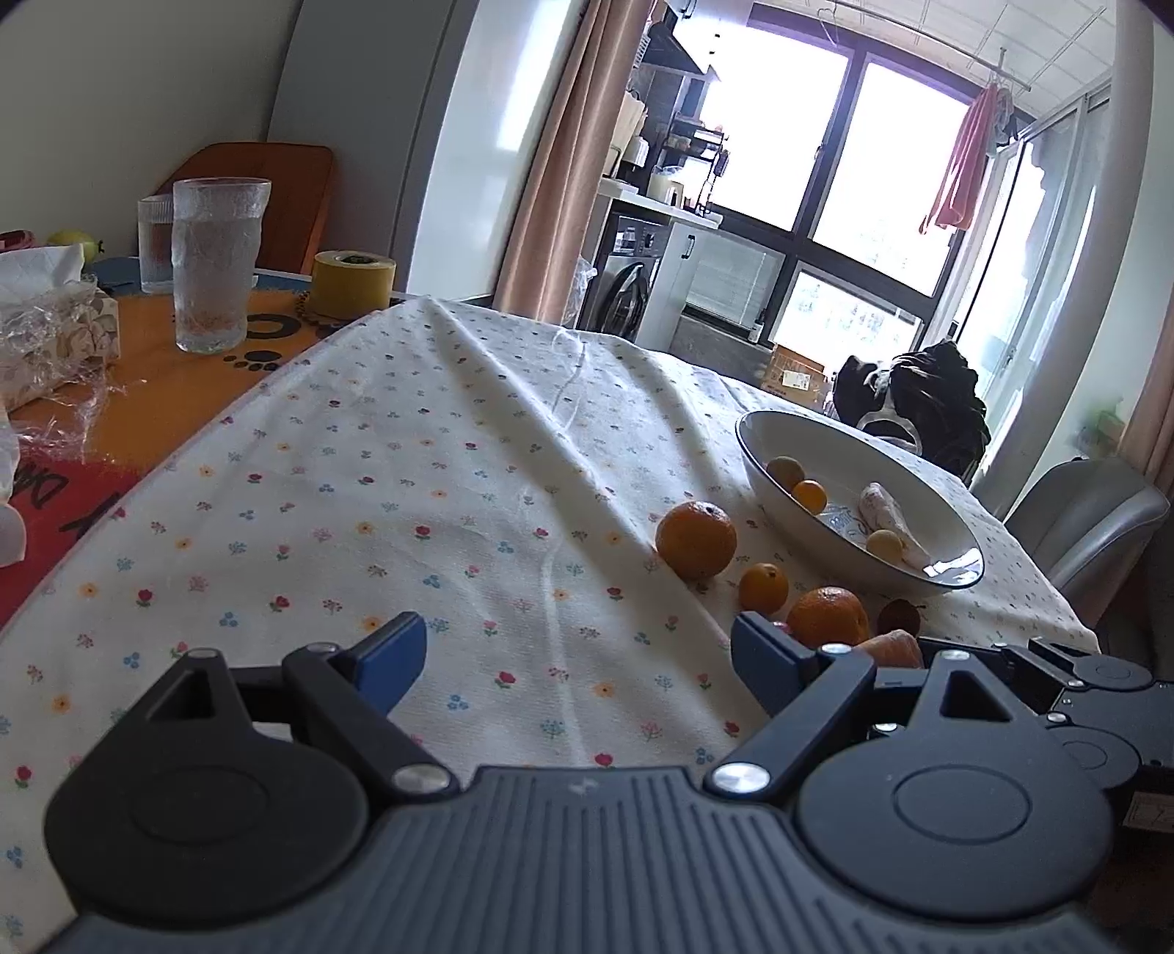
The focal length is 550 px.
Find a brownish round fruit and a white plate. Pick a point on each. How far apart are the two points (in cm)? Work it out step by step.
Brownish round fruit: at (695, 534), depth ≈ 25.2 cm
White plate: at (837, 455), depth ≈ 41.3 cm
Gap in the image plane ≈ 16.5 cm
Depth gap = 41.3 − 25.2 = 16.1 cm
Straight-line distance = √(gap in the image plane² + depth gap²) = √(16.5² + 16.1²) = 23.1 cm
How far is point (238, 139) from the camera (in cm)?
86.6
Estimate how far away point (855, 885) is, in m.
0.039
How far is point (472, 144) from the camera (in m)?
0.876
